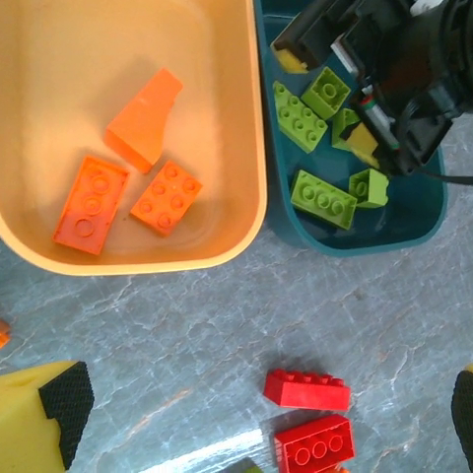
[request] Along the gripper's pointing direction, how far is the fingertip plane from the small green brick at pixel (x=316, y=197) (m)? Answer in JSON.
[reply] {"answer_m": 0.258}
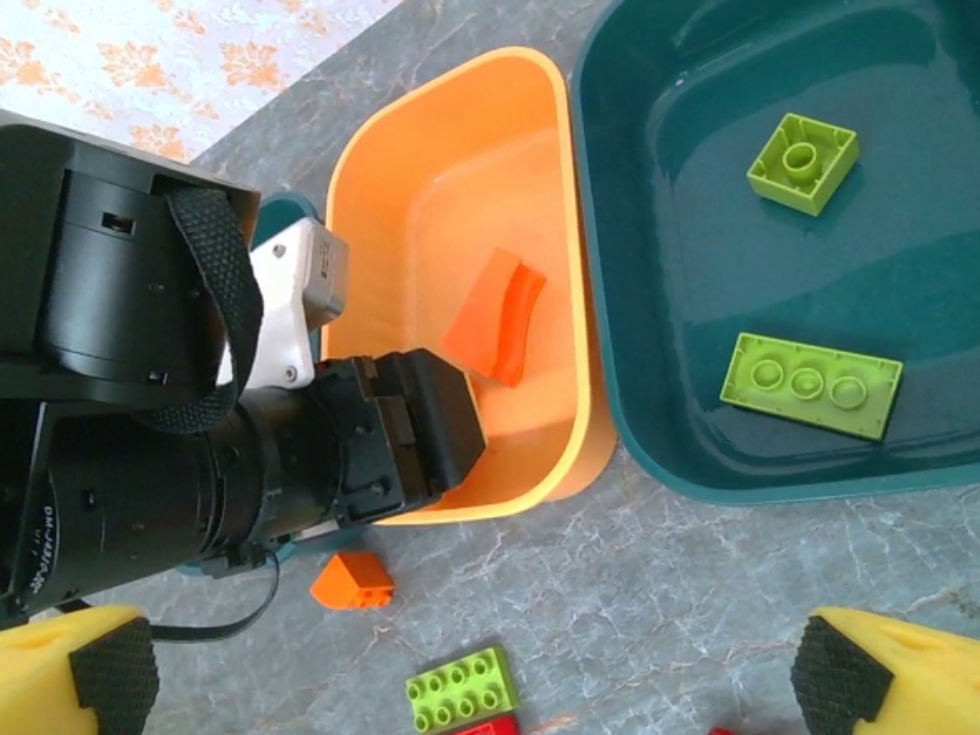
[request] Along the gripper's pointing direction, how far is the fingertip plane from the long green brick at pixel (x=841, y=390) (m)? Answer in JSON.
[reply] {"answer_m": 0.169}
